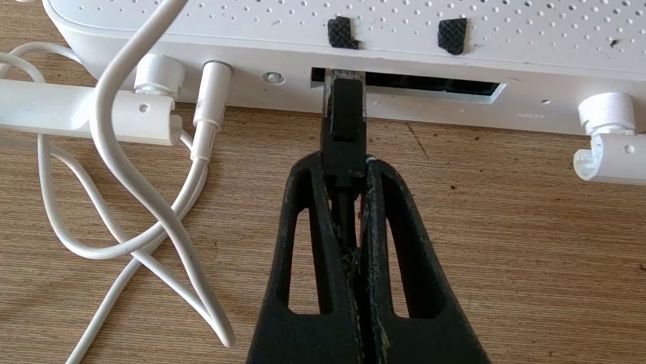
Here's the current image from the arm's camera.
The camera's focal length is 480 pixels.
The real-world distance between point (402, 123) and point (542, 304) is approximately 2.7 inches.
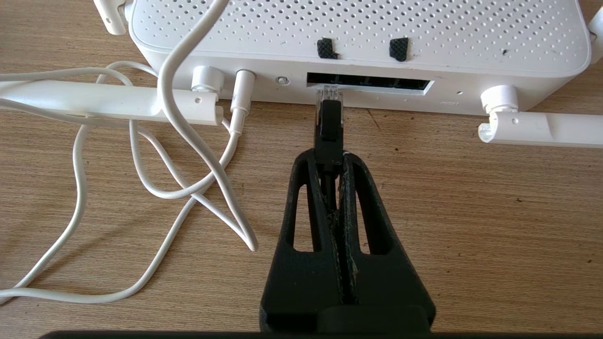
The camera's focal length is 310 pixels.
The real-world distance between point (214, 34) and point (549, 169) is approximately 6.6 inches.
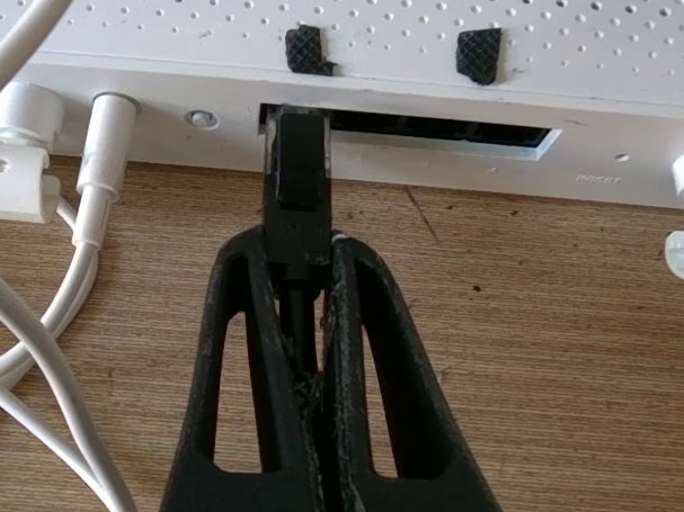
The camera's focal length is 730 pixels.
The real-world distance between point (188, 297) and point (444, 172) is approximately 2.2 inches.
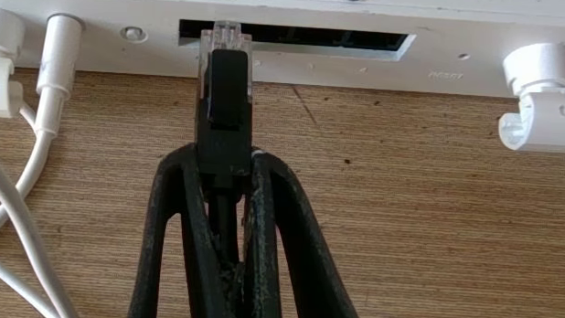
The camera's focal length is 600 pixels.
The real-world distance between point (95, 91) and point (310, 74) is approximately 2.2 inches.
